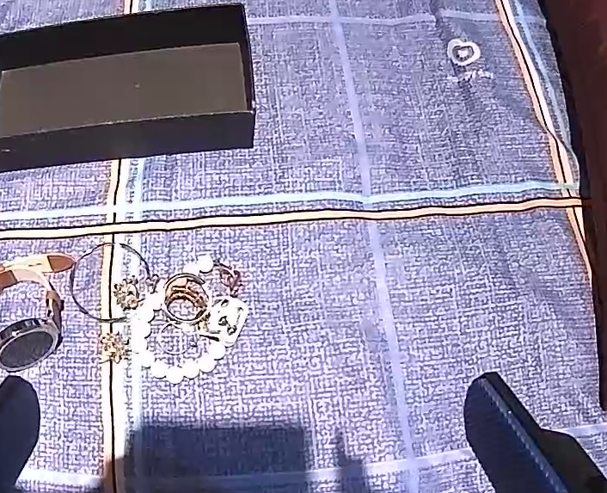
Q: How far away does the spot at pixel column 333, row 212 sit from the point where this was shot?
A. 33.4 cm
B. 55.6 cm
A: A.
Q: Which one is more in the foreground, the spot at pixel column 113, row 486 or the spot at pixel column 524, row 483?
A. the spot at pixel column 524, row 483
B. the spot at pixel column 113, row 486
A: A.
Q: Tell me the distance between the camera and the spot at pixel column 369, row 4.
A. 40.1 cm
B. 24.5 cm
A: A.
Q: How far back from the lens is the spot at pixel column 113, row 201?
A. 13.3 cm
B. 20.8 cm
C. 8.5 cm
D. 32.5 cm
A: D.
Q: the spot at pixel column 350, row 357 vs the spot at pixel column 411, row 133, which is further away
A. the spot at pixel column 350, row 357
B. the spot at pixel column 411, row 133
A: B.
